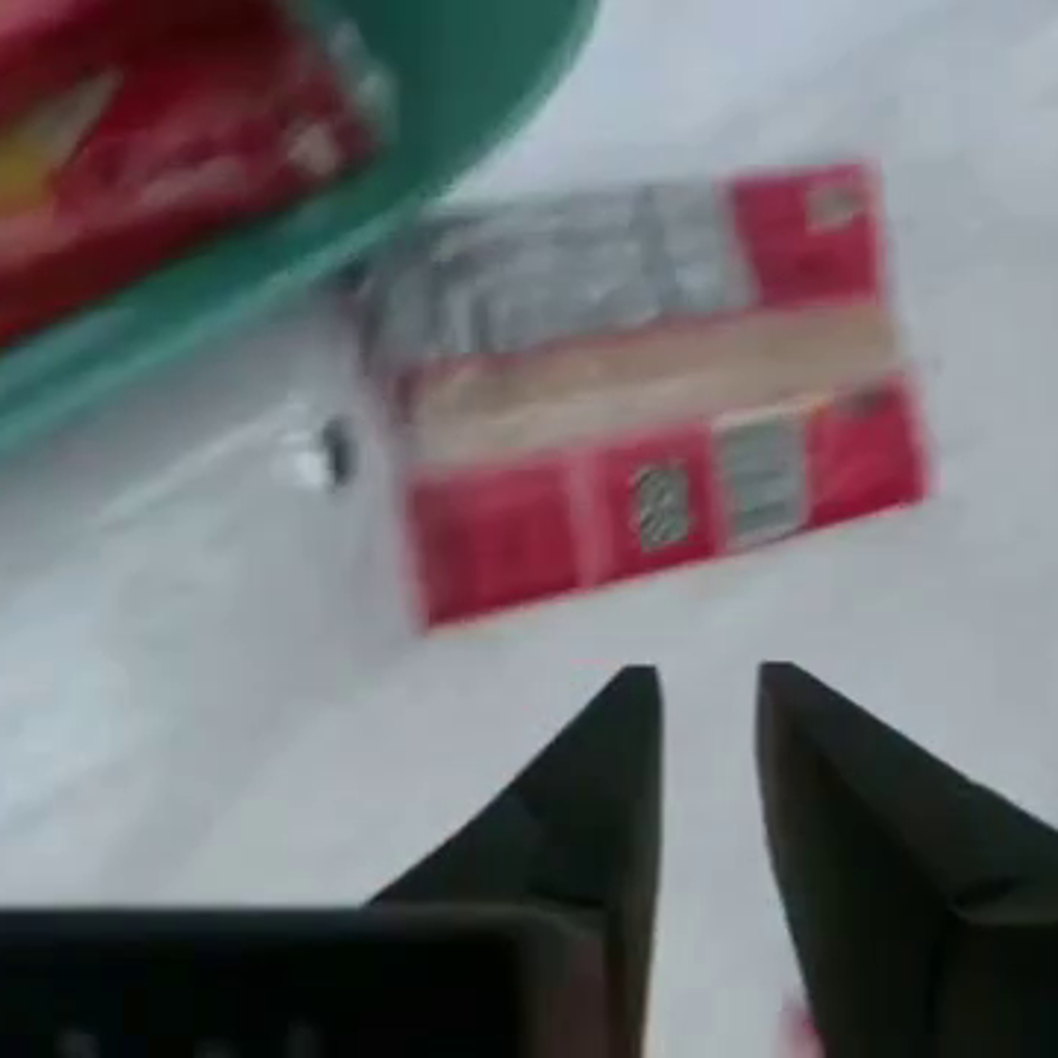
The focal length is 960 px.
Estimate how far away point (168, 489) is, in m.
0.228
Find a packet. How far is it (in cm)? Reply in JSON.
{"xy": [639, 365], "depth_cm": 25.6}
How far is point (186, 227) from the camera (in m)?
0.208
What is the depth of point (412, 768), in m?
0.250
